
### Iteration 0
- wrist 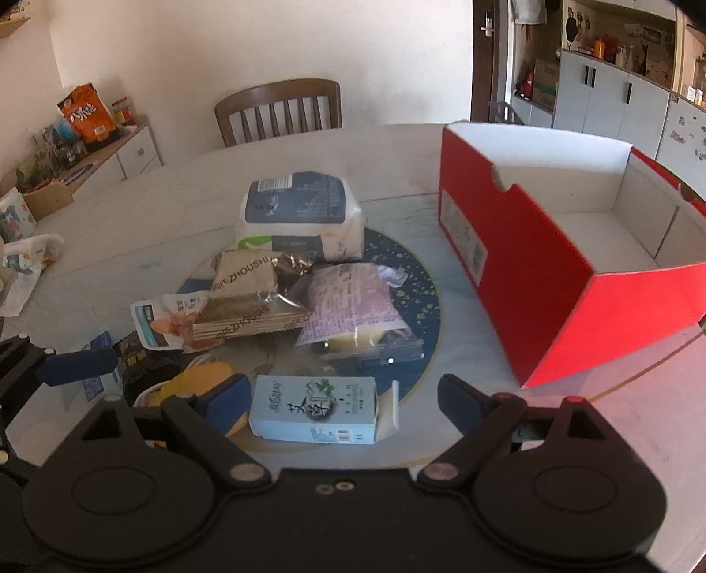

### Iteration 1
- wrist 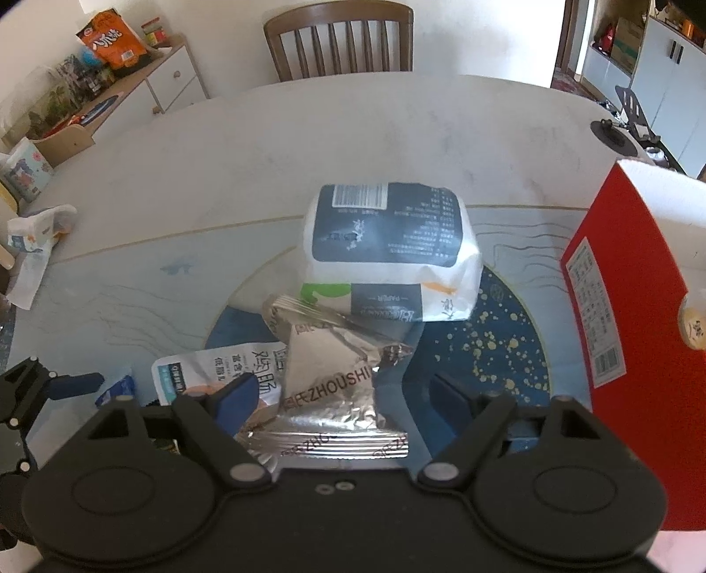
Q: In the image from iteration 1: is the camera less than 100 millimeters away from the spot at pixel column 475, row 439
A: Yes.

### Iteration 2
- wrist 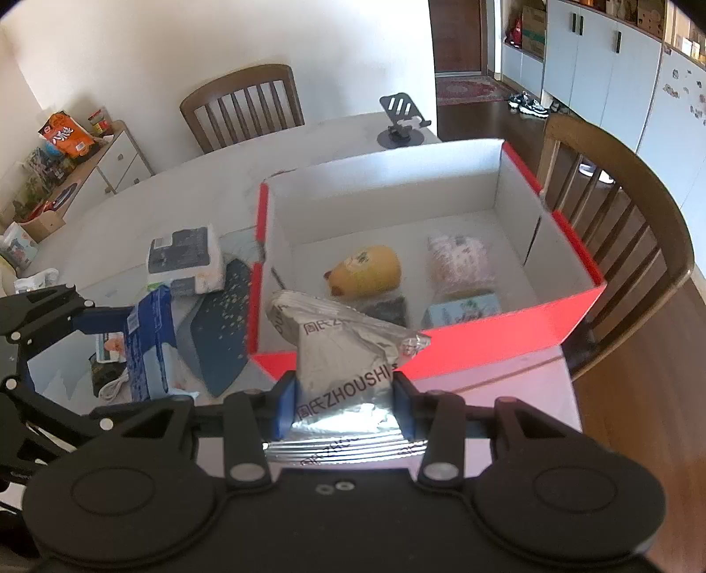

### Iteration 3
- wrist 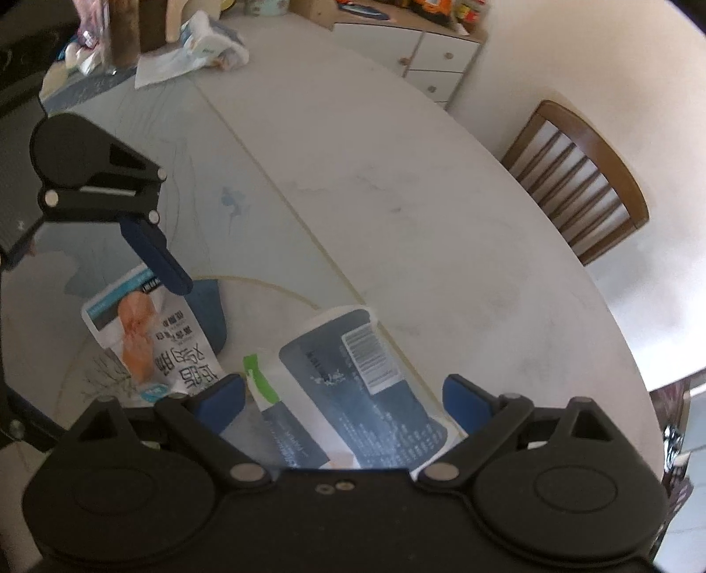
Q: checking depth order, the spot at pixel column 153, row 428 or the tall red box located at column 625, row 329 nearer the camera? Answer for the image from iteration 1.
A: The spot at pixel column 153, row 428.
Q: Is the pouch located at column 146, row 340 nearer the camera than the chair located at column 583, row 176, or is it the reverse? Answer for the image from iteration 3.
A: The pouch.
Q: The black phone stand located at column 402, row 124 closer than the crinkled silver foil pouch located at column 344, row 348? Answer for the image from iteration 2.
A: No.
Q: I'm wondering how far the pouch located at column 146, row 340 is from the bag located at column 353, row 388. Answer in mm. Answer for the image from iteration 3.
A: Approximately 130 millimeters.
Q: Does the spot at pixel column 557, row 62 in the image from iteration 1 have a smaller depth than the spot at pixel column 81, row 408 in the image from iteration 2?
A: No.
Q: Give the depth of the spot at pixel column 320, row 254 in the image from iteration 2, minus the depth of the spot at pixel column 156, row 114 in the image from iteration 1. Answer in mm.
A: -294 millimeters.
